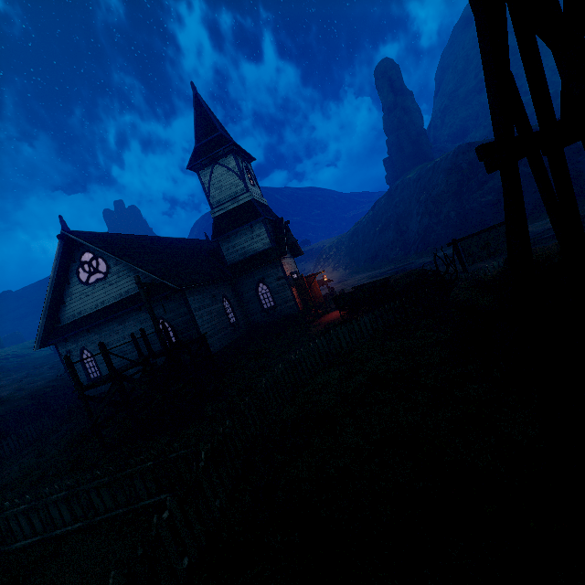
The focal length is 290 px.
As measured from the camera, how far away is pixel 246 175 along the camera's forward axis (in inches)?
850

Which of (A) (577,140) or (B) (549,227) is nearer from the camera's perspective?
(A) (577,140)

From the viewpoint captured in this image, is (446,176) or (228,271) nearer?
(228,271)

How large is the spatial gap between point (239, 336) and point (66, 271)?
35.6 ft

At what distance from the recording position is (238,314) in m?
20.5

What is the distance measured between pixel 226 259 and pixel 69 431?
13341mm

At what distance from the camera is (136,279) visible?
36.7 feet

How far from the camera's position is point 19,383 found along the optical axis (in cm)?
2839

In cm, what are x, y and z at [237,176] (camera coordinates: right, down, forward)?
(-393, -821, 2077)

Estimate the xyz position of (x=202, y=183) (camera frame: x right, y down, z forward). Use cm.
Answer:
(-659, -799, 2141)

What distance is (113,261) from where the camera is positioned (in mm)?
16484

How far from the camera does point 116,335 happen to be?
56.3 ft

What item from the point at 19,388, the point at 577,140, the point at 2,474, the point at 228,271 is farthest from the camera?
the point at 19,388

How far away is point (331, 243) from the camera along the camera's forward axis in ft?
243

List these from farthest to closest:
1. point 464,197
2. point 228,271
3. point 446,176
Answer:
point 446,176, point 464,197, point 228,271

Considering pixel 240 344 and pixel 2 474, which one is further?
pixel 240 344

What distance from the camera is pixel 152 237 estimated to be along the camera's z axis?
22.4 metres

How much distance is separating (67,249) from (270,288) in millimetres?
12168

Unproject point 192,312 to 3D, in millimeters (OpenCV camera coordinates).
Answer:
(-5416, 1063, 15828)

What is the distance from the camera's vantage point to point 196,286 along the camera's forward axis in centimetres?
1702

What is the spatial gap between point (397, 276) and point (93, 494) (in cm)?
1205

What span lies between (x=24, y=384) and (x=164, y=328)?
25730 mm

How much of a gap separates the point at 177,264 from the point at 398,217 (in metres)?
45.7
